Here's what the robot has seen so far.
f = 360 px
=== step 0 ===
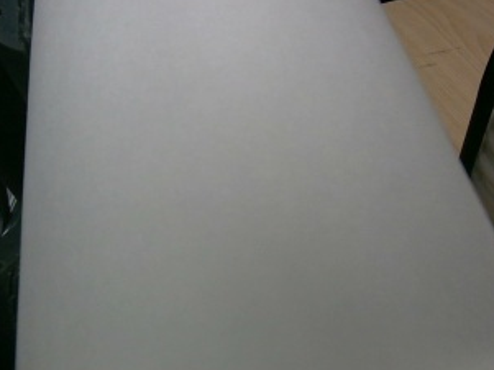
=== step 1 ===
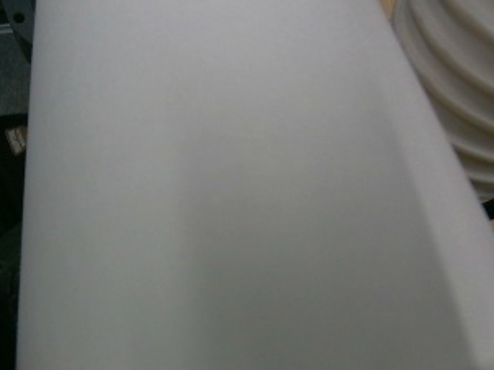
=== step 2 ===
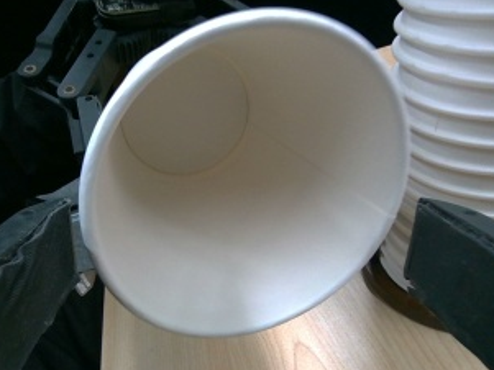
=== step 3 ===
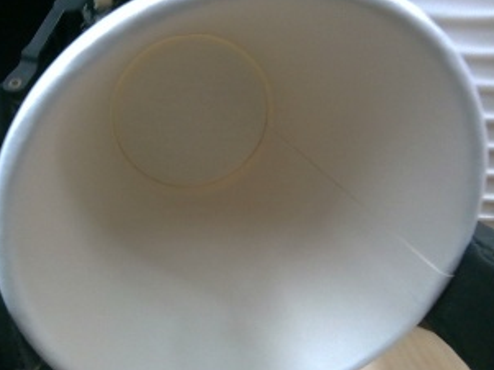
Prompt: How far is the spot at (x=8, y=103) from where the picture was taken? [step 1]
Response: 38.9 in

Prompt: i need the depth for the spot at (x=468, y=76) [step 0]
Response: 13.7 in

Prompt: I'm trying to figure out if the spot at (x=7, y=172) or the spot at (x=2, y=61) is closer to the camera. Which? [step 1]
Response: the spot at (x=7, y=172)

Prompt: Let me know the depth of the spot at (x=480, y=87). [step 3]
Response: 5.4 in

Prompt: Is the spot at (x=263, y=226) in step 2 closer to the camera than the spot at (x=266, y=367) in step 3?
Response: no

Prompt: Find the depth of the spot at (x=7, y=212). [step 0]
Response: 43.7 in

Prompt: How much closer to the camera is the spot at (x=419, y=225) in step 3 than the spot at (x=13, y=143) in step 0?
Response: 11.1 in

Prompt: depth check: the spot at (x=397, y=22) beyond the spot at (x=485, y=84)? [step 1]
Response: yes

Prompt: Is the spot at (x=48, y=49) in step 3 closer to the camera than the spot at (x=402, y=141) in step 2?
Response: no

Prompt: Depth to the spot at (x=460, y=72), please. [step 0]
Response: 14.0 in

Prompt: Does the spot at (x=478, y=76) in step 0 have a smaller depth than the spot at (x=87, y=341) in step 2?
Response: no

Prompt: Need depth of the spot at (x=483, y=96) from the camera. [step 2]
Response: 5.6 in

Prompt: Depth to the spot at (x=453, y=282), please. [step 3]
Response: 3.0 in

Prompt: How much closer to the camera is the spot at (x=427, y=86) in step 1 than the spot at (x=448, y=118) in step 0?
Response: 7.5 in

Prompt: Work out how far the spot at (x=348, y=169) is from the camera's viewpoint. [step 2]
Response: 4.4 in

